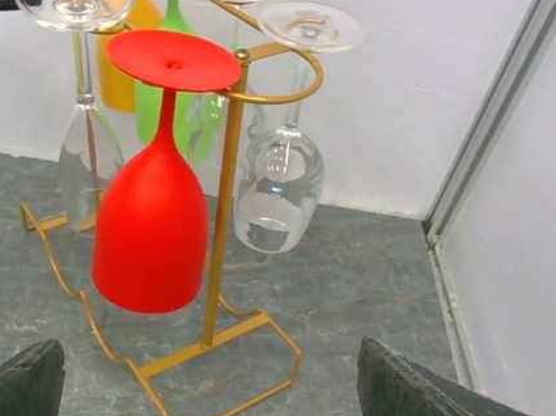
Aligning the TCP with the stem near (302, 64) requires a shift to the right.
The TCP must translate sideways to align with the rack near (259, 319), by 4.8cm to the right.
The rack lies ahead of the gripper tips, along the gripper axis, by 25.5cm.
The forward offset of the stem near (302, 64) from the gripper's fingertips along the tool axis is 26.0cm.
